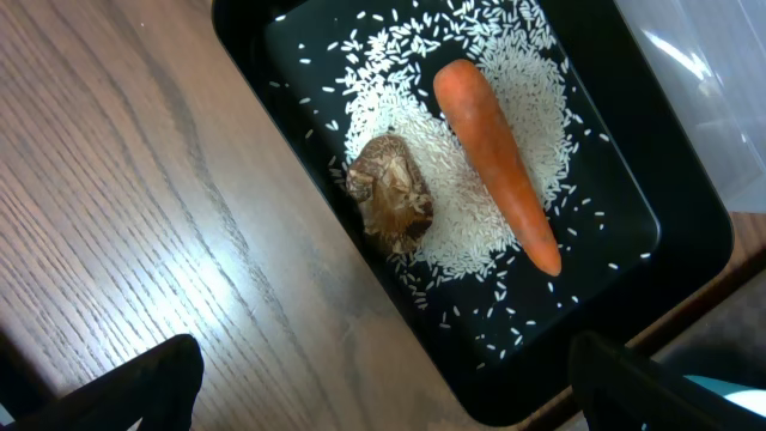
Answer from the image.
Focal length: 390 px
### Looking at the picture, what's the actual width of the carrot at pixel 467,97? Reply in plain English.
2.4 cm

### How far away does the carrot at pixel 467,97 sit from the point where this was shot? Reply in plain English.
20.8 cm or so.

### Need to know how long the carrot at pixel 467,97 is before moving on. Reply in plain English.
That's around 13.6 cm.

